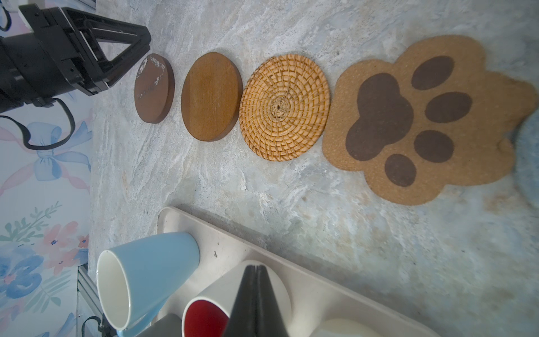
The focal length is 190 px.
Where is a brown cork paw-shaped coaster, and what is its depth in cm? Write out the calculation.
Position in the image: (424, 114)
Edges: (407, 49), (448, 183)
Size in the image = √((448 - 407)² + (183 - 49)²) = 140 px
True size ≈ 10.0 cm
Depth = focal length · true size / size in the image = 190 · 10.0 / 140 = 13.6 cm
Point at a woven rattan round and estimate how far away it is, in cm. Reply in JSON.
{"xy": [285, 97], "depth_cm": 20.2}
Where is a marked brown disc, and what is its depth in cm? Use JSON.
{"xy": [154, 82], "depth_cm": 31.9}
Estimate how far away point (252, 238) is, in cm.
23.7
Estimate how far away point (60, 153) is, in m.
0.52
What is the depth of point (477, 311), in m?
0.14
